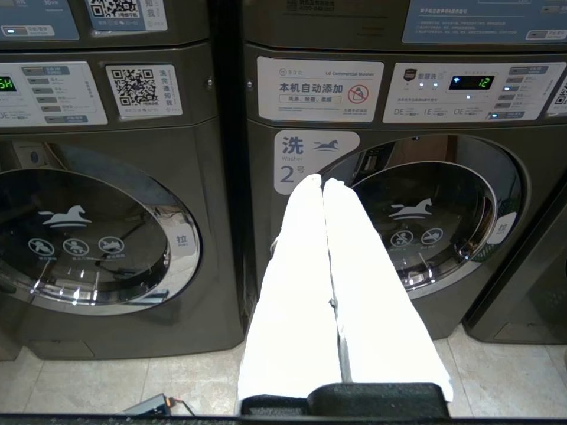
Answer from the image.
The depth at pixel (x=387, y=202) is 81.8 centimetres.
Along the camera's viewing axis, pixel (x=40, y=277) is 91.5 centimetres out.
In camera coordinates, pixel (x=380, y=163) has a depth of 72.7 centimetres.
In this image, the depth of pixel (x=361, y=90) is roughly 61.0 centimetres.
From where the picture was taken, pixel (x=345, y=77) is about 59.4 centimetres away.
